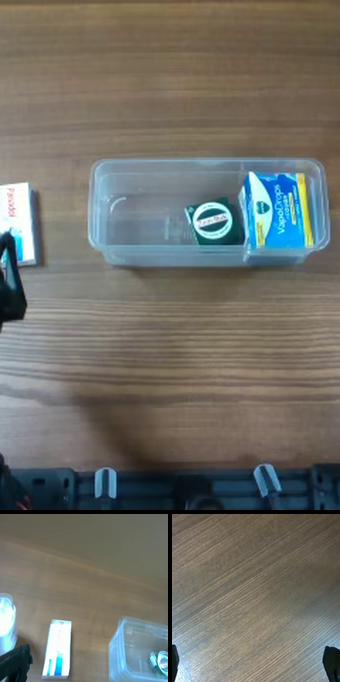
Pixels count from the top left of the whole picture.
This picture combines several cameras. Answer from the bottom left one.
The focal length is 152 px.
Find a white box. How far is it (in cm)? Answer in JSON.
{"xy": [59, 649], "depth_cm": 32.8}
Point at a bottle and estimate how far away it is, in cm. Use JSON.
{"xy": [3, 621], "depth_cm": 24.3}
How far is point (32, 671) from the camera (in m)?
0.306
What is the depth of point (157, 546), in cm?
57.6
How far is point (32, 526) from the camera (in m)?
0.524
